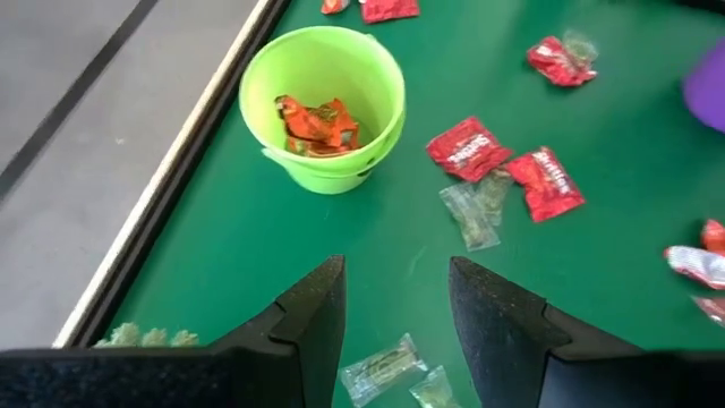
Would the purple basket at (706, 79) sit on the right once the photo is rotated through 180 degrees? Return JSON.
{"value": "no"}
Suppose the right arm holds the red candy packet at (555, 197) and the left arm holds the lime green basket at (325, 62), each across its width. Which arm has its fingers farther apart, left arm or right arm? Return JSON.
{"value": "left arm"}
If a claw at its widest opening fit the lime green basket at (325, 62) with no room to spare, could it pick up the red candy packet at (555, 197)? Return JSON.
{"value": "yes"}
